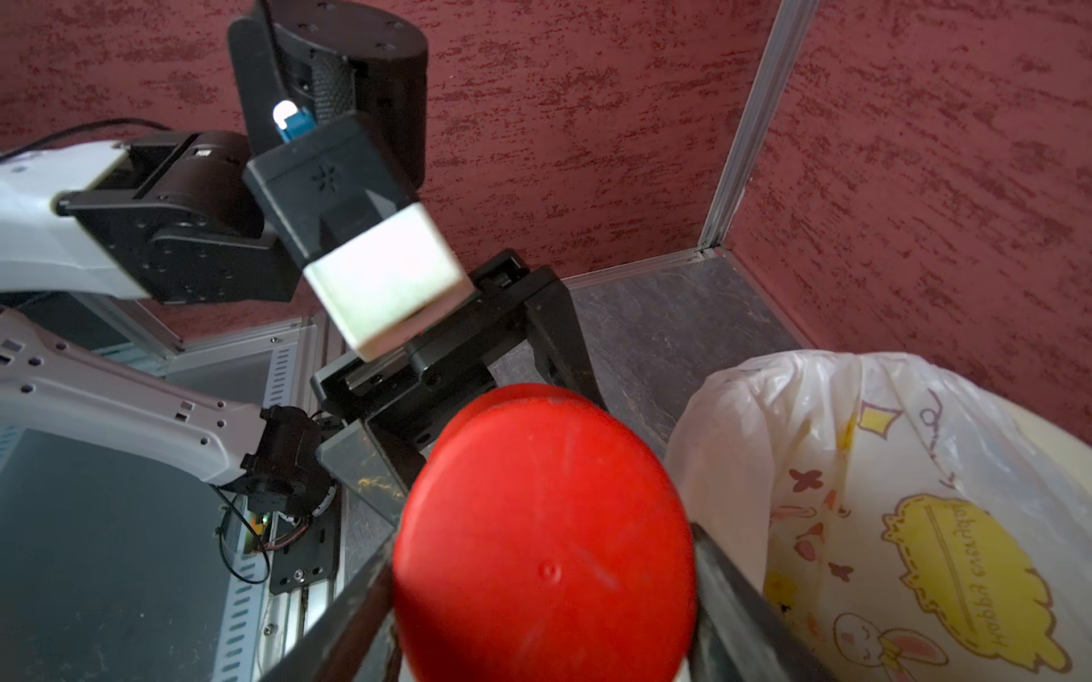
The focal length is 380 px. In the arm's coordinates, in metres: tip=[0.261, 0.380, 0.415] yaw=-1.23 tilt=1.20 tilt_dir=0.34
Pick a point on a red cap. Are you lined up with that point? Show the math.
Red cap: at (544, 548)
Where the gripper would land if it went straight down: (541, 552)
Error right in the image ≈ 0.001 m
Error up in the image ≈ -0.004 m
Image right, in the arm's axes = (cos(yaw), sin(yaw)) = (cos(-1.23), sin(-1.23)) = (0.334, -0.942)
Image up, in the arm's axes = (-sin(yaw), cos(yaw)) = (0.942, 0.334)
Move = error right × image right + error up × image up = 0.001 × (0.334, -0.942) + (-0.004) × (0.942, 0.334) = (-0.003, -0.002) m
Goal = tip + move = (0.261, 0.380) + (-0.003, -0.002) = (0.258, 0.378) m
Distance to move = √((-0.003)² + (-0.002)²) = 0.004 m
Lined up (within 0.02 m)? 0.004 < 0.02, so yes
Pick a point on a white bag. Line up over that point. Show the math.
White bag: at (859, 474)
Where the gripper would land if it went straight down: (541, 552)
Error right in the image ≈ 0.209 m
Error up in the image ≈ 0.082 m
Image right, in the arm's axes = (cos(yaw), sin(yaw)) = (cos(-1.23), sin(-1.23)) = (0.334, -0.942)
Image up, in the arm's axes = (-sin(yaw), cos(yaw)) = (0.942, 0.334)
Move = error right × image right + error up × image up = 0.209 × (0.334, -0.942) + 0.082 × (0.942, 0.334) = (0.147, -0.169) m
Goal = tip + move = (0.261, 0.380) + (0.147, -0.169) = (0.408, 0.211) m
Distance to move = √(0.147² + (-0.169)²) = 0.224 m
Lined up before moving (within 0.02 m)? 0.224 ≥ 0.02, so no
